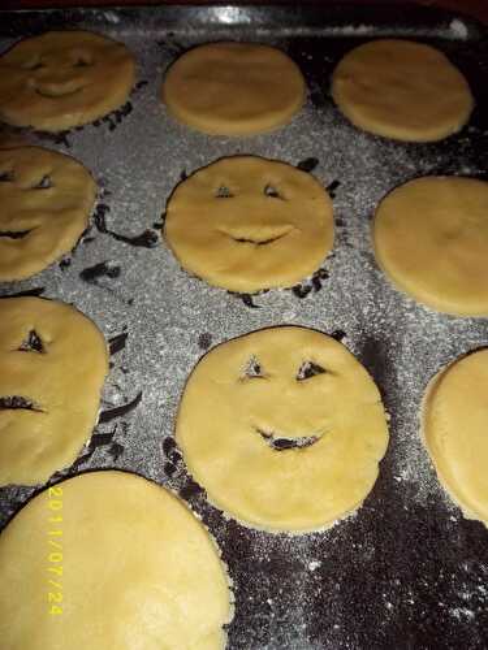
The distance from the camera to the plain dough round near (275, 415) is 299mm.
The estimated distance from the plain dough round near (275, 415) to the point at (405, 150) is 137mm.
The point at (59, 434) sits 295mm from the camera.
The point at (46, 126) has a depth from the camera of 377mm.
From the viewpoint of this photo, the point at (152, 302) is 329mm away.
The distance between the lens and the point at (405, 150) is 373mm.
